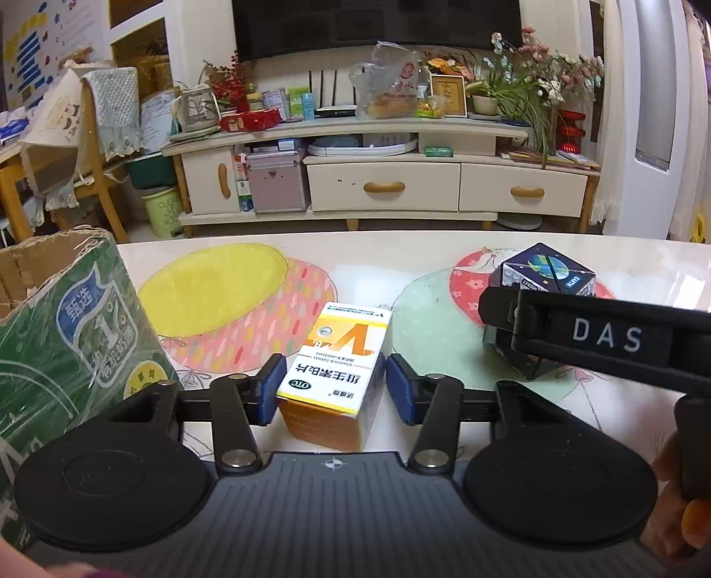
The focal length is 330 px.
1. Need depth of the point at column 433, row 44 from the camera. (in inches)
Estimated at 38.9 inches.
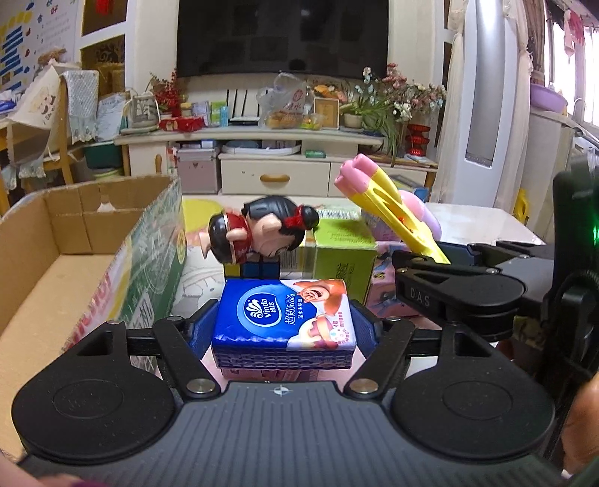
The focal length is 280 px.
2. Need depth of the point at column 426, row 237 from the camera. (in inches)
Estimated at 7.4 inches.
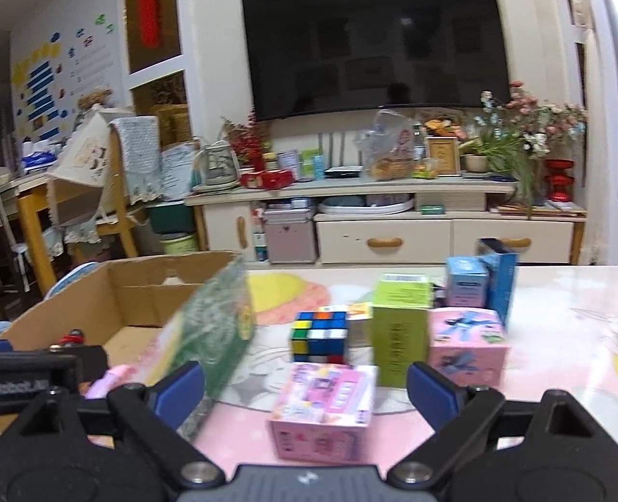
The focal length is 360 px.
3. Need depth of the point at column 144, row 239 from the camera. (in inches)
Estimated at 77.9 inches.
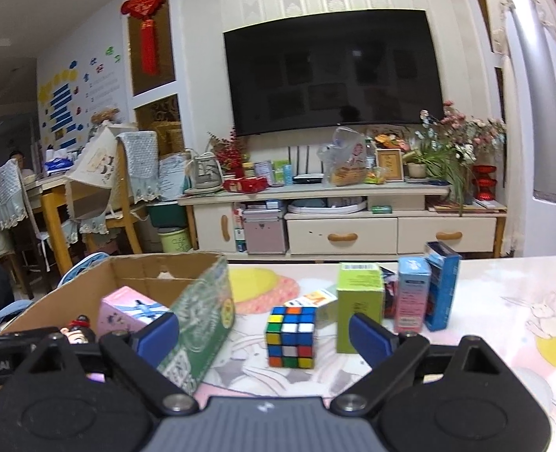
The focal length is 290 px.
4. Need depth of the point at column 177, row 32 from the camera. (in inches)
Estimated at 59.9 inches.
